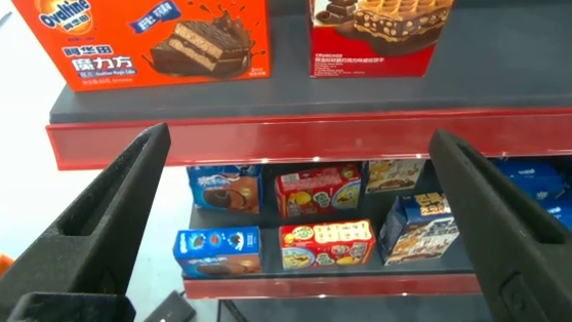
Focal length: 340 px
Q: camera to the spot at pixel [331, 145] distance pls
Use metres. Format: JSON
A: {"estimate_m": 0.260}
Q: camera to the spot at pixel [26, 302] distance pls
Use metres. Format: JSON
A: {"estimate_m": 0.061}
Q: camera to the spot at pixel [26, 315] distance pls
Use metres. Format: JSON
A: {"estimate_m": 0.059}
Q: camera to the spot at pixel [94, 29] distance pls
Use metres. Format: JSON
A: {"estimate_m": 0.226}
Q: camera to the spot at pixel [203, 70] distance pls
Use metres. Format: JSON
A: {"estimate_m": 0.259}
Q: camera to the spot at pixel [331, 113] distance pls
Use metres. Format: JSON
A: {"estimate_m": 0.253}
